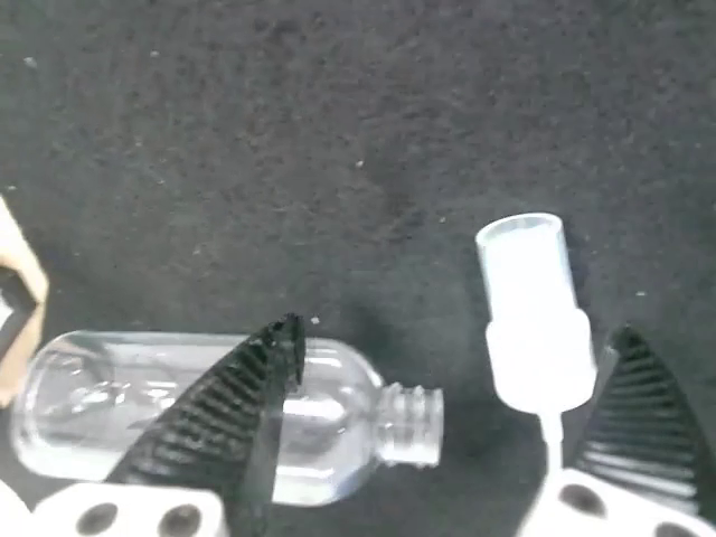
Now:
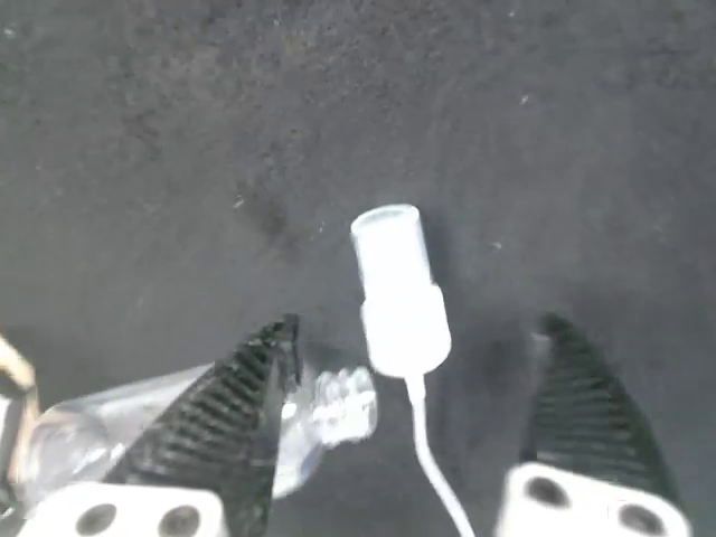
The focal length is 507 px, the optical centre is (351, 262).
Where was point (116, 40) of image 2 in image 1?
out of view
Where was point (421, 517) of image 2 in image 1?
out of view
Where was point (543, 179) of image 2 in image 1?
[709, 238]
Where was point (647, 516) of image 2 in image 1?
on the gripper
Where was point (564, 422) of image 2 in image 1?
on the gripper
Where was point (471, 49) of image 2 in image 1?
[693, 68]
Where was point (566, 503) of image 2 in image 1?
on the gripper
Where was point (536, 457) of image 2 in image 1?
on the gripper
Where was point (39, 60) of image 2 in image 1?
out of view
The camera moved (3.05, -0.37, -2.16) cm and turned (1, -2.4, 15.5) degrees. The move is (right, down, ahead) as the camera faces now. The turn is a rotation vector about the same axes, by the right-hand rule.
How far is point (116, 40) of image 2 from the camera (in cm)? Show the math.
In image 1: out of view, so can't triangulate
Depth ≈ 12.5 cm
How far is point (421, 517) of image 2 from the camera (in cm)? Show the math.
In image 1: out of view, so can't triangulate
Depth ≈ 19.8 cm
